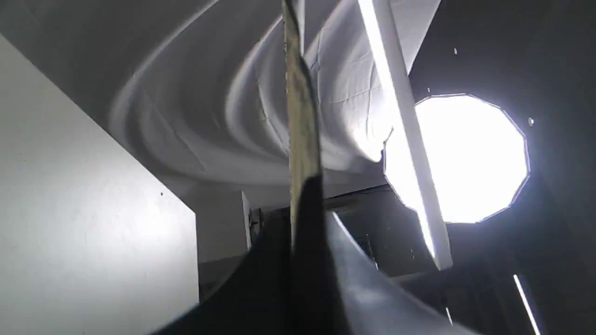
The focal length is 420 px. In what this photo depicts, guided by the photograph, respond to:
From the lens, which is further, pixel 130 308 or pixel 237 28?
pixel 237 28

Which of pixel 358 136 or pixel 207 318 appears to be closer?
pixel 207 318

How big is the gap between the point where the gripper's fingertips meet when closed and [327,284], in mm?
44

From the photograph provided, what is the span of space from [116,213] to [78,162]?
0.098m

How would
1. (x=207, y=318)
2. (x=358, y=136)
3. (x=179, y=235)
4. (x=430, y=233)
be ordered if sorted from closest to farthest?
(x=207, y=318) < (x=430, y=233) < (x=179, y=235) < (x=358, y=136)

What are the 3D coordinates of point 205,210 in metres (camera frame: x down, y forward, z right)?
(0.417, 2.610, -0.547)

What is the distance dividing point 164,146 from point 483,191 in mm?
2036

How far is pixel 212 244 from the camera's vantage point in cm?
246.1

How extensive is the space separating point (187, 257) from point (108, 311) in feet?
1.095

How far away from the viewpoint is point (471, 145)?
9.264 feet

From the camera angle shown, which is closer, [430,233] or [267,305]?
[267,305]

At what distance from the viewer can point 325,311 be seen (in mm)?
69

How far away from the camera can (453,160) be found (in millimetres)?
2825

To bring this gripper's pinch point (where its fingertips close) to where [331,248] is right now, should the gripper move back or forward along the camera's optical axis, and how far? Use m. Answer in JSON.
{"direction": "back", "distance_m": 0.028}

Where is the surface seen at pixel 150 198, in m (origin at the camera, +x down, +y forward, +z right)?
(0.093, 0.697, -0.237)

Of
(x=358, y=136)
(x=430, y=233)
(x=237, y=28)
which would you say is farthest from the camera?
(x=358, y=136)

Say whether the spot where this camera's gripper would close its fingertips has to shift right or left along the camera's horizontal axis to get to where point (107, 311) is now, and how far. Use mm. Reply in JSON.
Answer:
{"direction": "left", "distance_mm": 217}

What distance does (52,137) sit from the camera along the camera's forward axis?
1.518 ft

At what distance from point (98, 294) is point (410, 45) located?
6.198 ft

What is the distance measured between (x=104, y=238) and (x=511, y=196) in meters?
2.811

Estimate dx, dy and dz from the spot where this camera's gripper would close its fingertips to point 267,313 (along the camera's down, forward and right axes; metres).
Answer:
(-0.002, -0.055, -0.006)

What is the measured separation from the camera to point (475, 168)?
9.158 feet

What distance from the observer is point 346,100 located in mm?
2309

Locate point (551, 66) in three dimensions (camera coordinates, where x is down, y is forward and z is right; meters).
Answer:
(-0.656, 3.611, 2.206)

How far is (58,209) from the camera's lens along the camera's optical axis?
1.450ft

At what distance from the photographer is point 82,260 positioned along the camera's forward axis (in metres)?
0.463

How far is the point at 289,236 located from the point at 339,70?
6.451 ft
